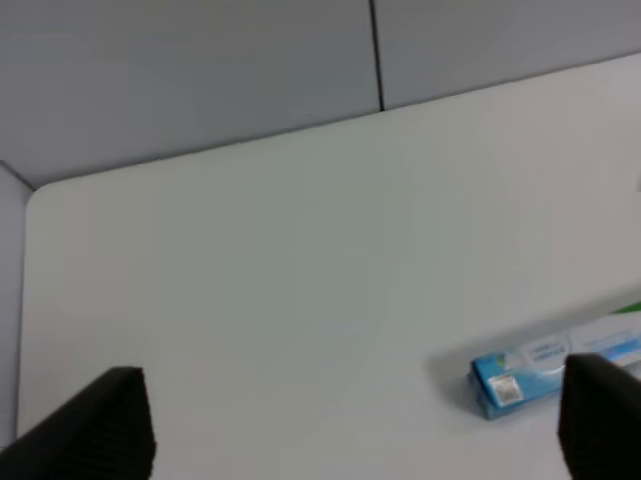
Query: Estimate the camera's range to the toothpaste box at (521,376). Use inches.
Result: 18.2 in
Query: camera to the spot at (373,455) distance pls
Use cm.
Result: 49.6 cm
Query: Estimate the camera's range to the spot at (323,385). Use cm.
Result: 52.8 cm
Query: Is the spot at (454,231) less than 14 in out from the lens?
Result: No
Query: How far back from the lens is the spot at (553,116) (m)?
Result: 0.620 m
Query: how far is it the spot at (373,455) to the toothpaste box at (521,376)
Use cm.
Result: 13.4 cm
